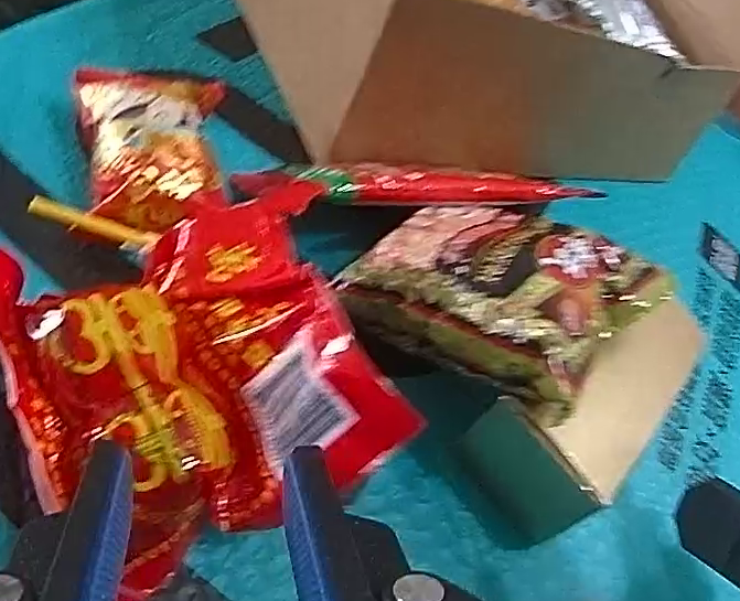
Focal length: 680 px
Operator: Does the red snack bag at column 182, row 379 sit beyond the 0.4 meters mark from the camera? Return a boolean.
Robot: false
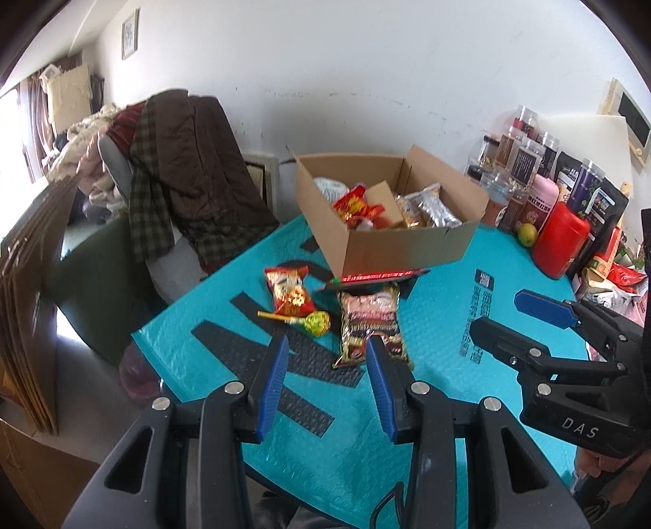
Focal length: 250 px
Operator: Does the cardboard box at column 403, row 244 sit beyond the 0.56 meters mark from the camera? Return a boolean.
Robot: false
